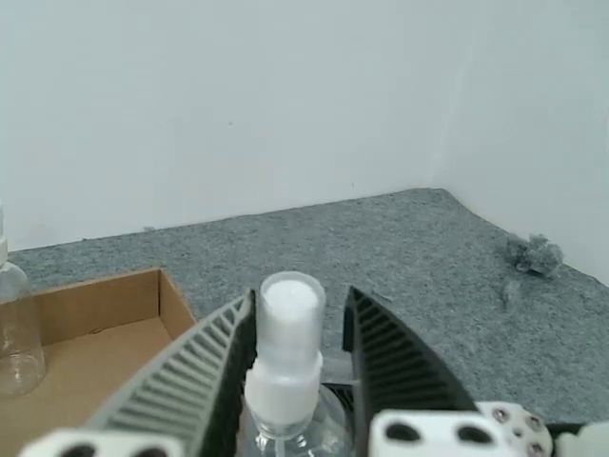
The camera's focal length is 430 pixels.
Guess how far the point at (425,107) is from the lens. (Unit: cm) Number only.

70.4

How far is the point at (558,287) from where the picture was taken (cm)? Number only.

57.8

In terms of distance from the camera, does the point at (164,182) exceed the point at (415,353)?

Yes.

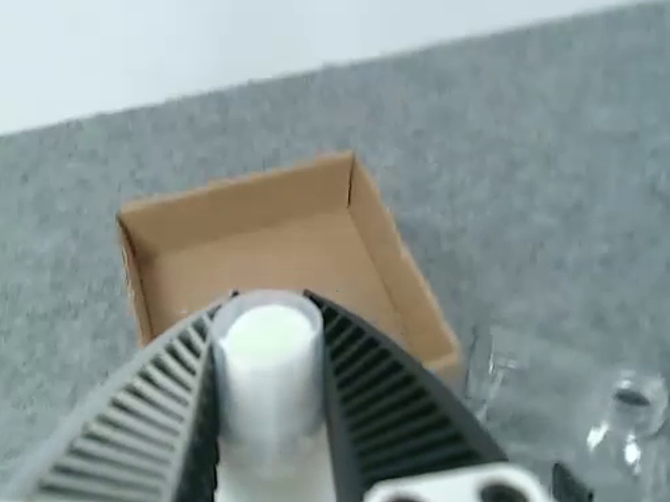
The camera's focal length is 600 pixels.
Guess how far the point at (252,10) is from the lens. (Unit: cm) Number only.

50.3

How far is the point at (302,284) from where the picture was taken (cm)? Number only.

45.3

In terms of distance from the camera, does the point at (8,344) exceed the point at (215,26)?

No.

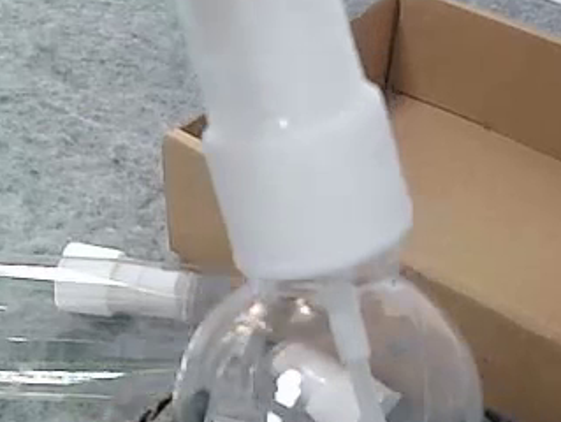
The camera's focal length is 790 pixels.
Guess how far the point at (174,64) is from the lens. (Unit: cm) Number only.

39.6

How far is the point at (338,389) from where the picture was taken (cm)? Number only.

10.8

In terms of distance from the camera, does the point at (138,264) exceed the point at (282,347)?

Yes.

